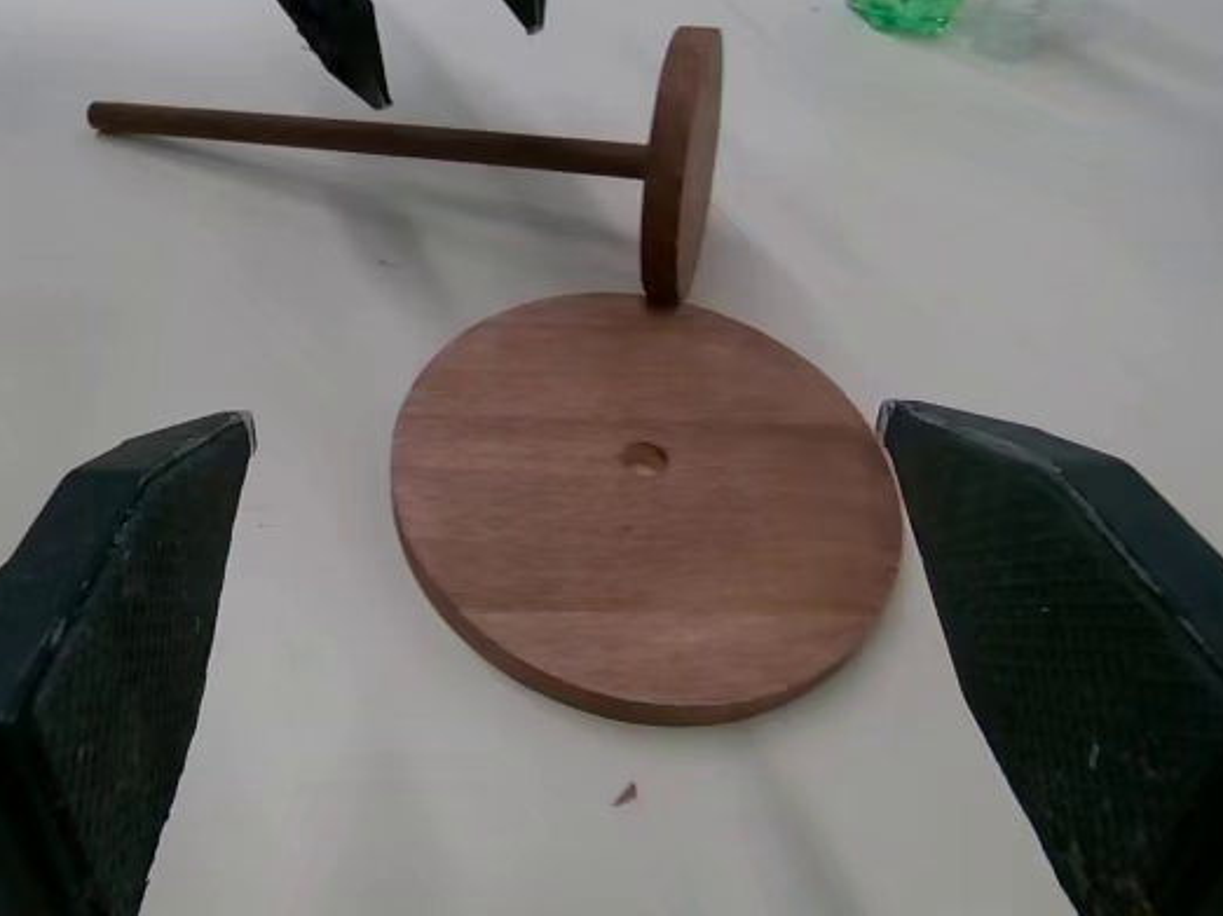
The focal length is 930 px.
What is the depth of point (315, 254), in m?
0.328
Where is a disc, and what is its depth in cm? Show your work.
Location: (645, 507)
Opposite edges: (391, 462), (897, 559)
Size in pixels = sqrt((897 - 391)^2 + (559 - 462)^2) = 515 px
Real size ≈ 13.7 cm
Depth = focal length * real size / size in pixels = 930 * 13.7 / 515 = 24.7 cm
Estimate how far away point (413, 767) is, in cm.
20.4
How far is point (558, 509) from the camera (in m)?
0.246
